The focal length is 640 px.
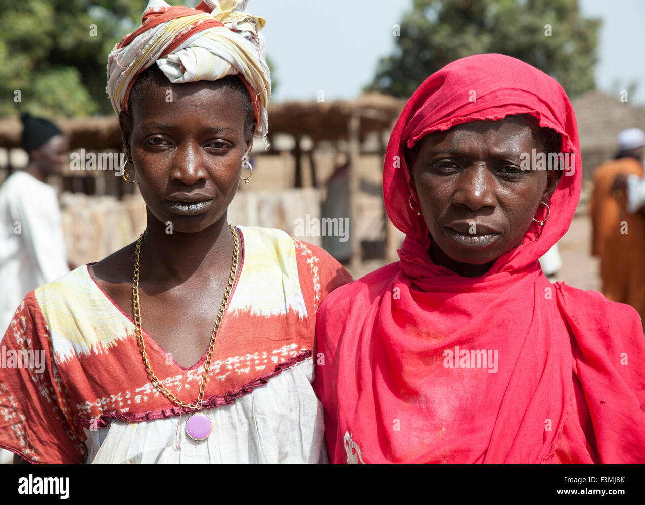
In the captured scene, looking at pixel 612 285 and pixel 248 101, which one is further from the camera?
pixel 612 285

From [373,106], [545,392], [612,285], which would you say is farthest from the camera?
[373,106]

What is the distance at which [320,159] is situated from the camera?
20.6 metres

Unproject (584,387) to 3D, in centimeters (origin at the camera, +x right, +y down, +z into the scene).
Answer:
(73, 38, 179)

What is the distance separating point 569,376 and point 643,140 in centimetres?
610

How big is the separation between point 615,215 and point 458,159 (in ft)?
19.2

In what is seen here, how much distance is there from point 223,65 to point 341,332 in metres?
0.90

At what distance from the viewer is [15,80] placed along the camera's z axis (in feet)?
44.8

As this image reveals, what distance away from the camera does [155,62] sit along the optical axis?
1.92 metres

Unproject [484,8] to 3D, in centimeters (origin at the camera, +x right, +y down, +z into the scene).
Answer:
(568, -857, 2250)

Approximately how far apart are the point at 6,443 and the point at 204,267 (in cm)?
82

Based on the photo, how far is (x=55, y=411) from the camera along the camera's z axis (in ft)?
6.55

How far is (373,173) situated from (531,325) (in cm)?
2039

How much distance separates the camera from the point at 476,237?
182 centimetres

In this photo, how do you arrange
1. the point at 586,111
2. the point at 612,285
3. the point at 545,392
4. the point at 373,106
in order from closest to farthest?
the point at 545,392 < the point at 612,285 < the point at 373,106 < the point at 586,111

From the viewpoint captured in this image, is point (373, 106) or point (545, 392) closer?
point (545, 392)

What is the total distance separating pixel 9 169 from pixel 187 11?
46.9 feet

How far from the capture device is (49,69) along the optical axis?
14.6m

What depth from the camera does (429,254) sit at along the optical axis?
2075 mm

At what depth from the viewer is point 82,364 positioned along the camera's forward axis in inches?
76.5

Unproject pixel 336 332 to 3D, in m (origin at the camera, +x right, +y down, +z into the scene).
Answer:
(0.05, 0.25, 2.04)

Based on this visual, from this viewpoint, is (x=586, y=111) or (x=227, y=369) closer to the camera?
(x=227, y=369)

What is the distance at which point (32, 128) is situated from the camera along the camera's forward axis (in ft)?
16.4
